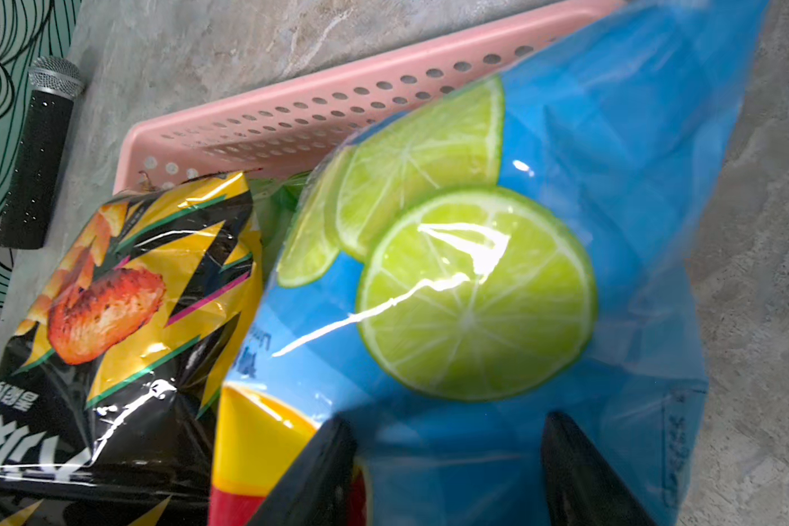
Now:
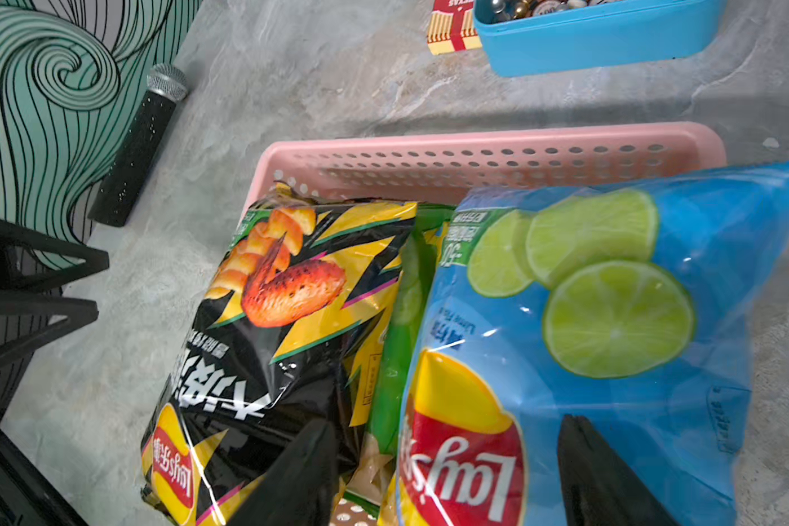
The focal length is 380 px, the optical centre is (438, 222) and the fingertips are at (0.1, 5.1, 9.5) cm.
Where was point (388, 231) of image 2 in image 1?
[218, 215]
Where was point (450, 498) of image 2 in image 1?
out of view
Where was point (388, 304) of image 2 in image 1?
[243, 307]
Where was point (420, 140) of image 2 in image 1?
[282, 89]
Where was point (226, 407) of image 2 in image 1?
[35, 473]
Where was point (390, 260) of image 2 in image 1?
[230, 252]
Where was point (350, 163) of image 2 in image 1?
[226, 135]
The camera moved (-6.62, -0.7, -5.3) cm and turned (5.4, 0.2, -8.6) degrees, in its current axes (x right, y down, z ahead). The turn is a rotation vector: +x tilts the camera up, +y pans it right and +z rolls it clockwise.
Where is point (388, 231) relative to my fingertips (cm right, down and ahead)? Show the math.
Same point in image 1: (218, 215)
Lens distortion: small
Without the rotation = (218, 215) rotated by (-5.4, -0.2, 8.6) degrees = (217, 218)
Shift in x = 217 − 388 = -171 px
Pixels from centre = 217 − 438 = -221 px
Depth = (focal length × move right − pixels from centre × move ahead) ÷ shift = (380 × (-6.62) − (-221) × (-5.3)) ÷ (-171) = (-2515.6 − 1171.3) ÷ (-171) = -3686.9 ÷ (-171) = 21.6 cm
Right of the camera = (x − centre x) × depth ÷ focal length = (388 − 438) × 21.6 ÷ 380 = -2.8 cm
Down from the camera = (y − centre y) × depth ÷ focal length = (231 − 222) × 21.6 ÷ 380 = 0.5 cm
Offset = (right, down, depth) − fingertips = (-2.8, 0.5, 21.6) − (0.1, 5.1, 9.5) = (-2.9, -4.6, 12.1) cm
Between the fingers? no
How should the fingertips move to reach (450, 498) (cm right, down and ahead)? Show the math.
Same point in image 1: out of view, so can't triangulate
Depth ≈ 12.9 cm
Right of the camera ≈ 0.4 cm
Down from the camera ≈ 8.8 cm
Offset = (right, down, depth) − fingertips = (0.4, 8.8, 12.9) − (0.1, 5.1, 9.5) = (0.3, 3.7, 3.4) cm
Between the fingers? no
